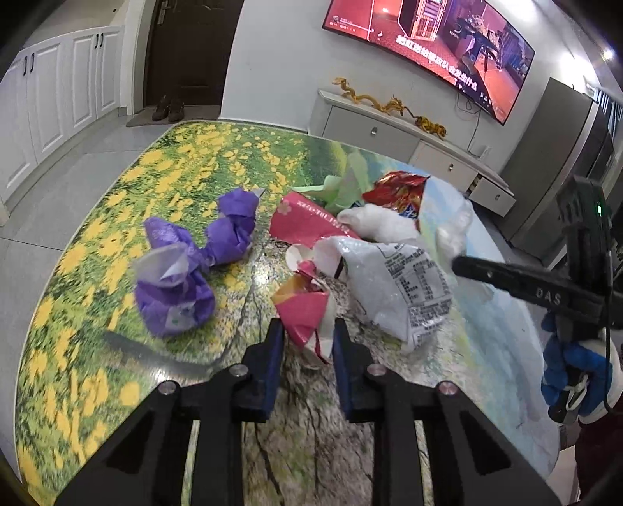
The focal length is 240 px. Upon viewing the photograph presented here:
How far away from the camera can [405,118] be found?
4.200ft

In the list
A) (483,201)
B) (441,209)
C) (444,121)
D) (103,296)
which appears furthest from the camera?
(483,201)

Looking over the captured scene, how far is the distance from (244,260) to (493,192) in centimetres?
202.3

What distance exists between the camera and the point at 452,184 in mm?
1443

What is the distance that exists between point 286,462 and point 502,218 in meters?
2.412

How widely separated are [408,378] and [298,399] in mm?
81

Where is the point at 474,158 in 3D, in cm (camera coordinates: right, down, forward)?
(133.6, -83.6, 144.6)

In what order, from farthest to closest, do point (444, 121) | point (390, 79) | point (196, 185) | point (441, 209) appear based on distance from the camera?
1. point (444, 121)
2. point (390, 79)
3. point (441, 209)
4. point (196, 185)

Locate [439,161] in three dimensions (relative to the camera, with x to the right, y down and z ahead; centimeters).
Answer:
(86.7, -66.9, 131.4)

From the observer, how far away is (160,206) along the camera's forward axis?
7.56 inches

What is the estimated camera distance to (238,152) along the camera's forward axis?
11.22 inches

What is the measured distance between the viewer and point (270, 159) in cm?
28.9

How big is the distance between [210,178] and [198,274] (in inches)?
5.93

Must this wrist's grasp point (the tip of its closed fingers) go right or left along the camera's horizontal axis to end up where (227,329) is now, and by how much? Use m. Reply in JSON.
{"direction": "left", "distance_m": 0.051}

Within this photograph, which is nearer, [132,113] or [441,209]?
[441,209]

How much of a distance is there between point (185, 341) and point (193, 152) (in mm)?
248

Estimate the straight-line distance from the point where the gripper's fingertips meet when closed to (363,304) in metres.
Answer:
0.038

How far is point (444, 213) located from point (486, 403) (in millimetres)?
288

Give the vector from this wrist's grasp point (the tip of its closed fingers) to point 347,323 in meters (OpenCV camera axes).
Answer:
(0.029, 0.009, 0.036)

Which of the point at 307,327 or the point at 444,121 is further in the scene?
the point at 444,121

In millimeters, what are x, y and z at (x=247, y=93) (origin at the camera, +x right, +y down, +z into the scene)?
(-384, -1075, 1209)

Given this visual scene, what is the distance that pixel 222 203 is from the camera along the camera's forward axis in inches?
6.77

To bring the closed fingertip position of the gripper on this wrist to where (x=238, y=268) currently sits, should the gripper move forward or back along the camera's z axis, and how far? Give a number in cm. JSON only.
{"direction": "forward", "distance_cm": 4.2}

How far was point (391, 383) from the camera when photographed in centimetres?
6.9

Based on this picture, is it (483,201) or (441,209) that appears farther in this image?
(483,201)

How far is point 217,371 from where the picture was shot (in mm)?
122

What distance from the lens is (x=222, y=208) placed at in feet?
0.561
